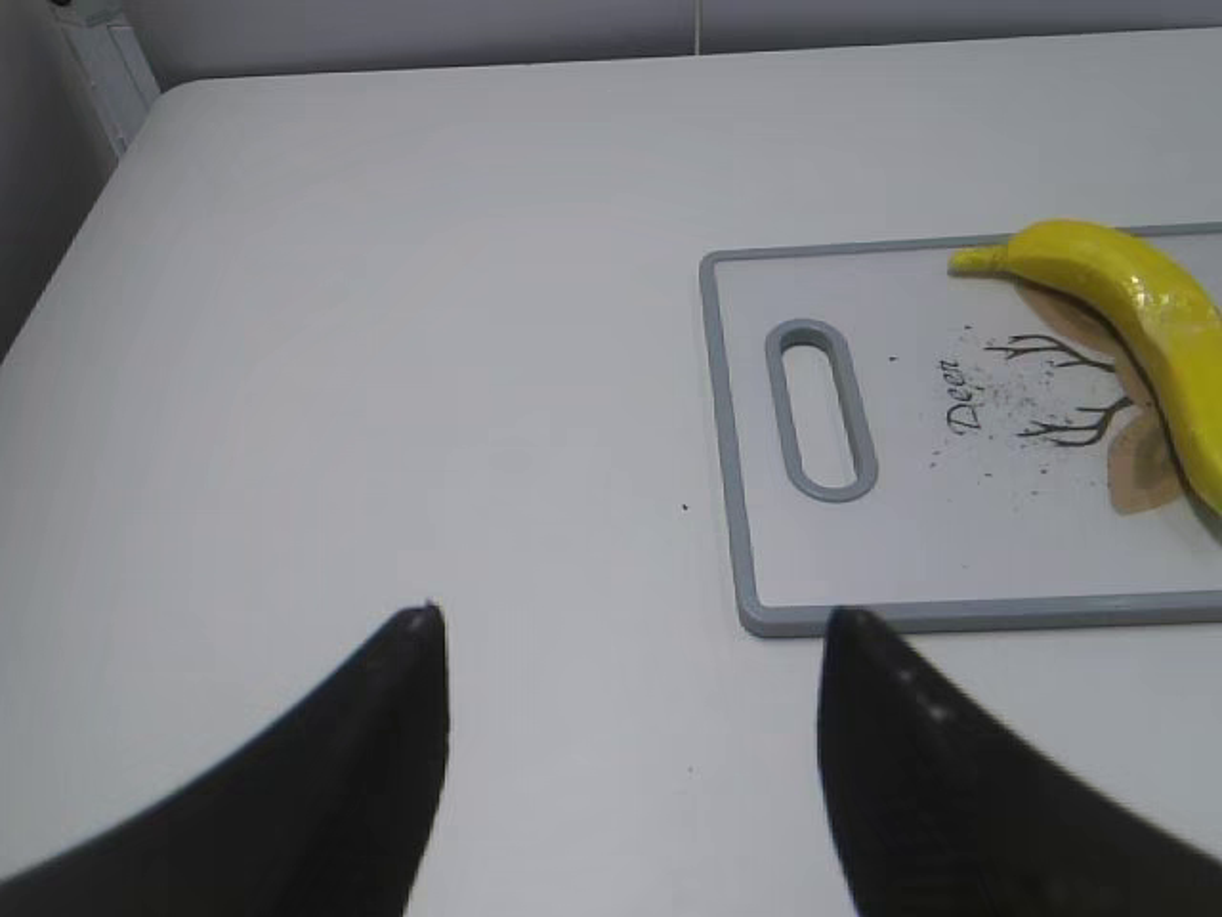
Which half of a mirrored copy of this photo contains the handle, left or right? Left.
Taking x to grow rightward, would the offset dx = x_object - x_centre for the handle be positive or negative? Positive.
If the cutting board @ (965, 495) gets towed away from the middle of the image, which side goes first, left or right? Right.
